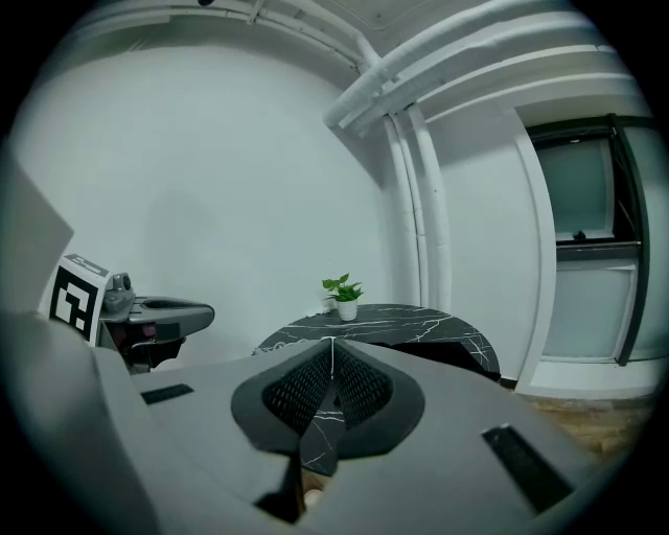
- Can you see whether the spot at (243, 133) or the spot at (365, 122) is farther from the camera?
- the spot at (365, 122)
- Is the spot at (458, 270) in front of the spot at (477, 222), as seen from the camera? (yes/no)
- no
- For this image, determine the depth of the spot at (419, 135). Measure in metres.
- roughly 0.717 meters
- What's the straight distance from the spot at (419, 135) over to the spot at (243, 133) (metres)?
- roughly 0.980 meters
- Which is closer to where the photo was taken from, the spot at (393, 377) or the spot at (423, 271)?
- the spot at (393, 377)
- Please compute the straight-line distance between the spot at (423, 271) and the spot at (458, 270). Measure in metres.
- roughly 0.226 meters
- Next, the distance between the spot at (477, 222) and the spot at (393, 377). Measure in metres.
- roughly 1.057 meters
